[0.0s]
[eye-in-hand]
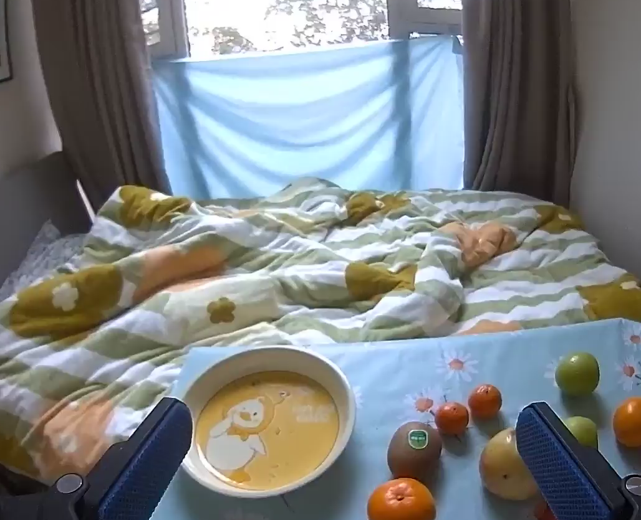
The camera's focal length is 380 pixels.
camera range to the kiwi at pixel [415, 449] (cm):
31
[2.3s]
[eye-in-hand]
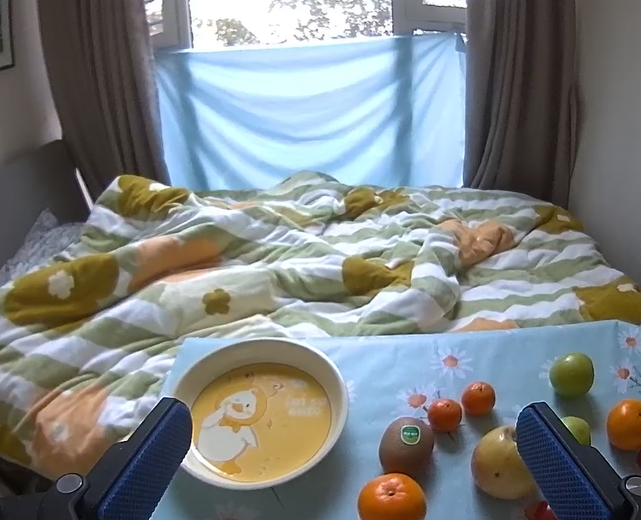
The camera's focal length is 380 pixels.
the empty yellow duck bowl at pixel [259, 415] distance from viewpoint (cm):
39
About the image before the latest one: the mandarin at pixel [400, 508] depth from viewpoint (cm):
25
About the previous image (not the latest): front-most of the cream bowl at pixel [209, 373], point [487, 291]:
cream bowl at pixel [209, 373]
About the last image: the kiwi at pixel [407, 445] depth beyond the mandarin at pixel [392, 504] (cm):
6
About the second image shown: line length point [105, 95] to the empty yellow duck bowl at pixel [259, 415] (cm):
146
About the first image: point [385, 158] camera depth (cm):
161
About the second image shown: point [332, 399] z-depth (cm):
39
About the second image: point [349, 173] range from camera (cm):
165
